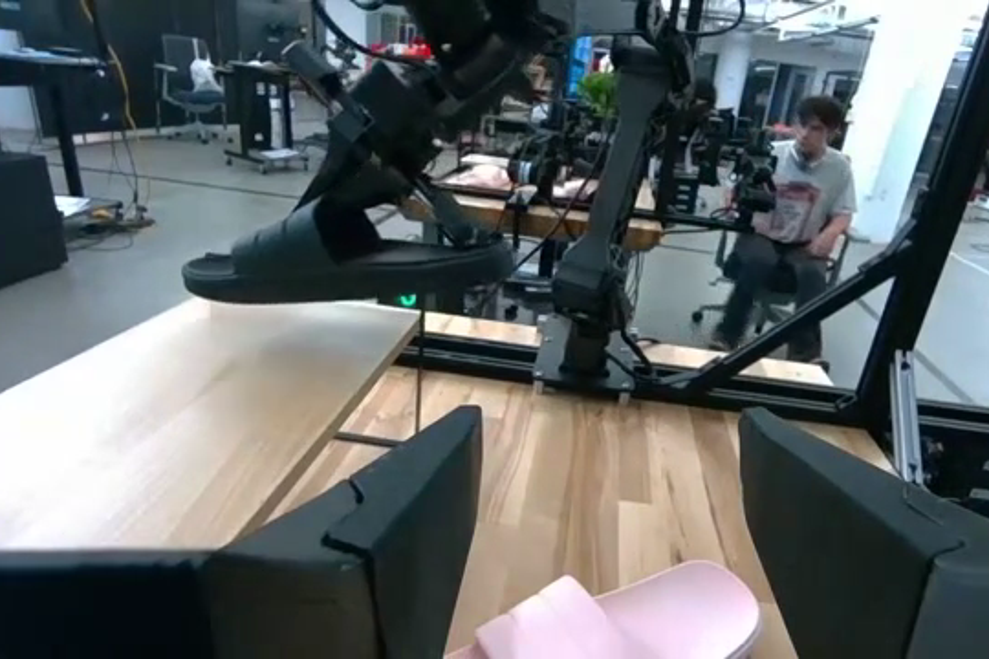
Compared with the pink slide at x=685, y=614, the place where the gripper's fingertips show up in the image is higher.
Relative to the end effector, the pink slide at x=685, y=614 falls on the right.
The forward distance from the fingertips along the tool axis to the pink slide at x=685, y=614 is 22.6 cm.
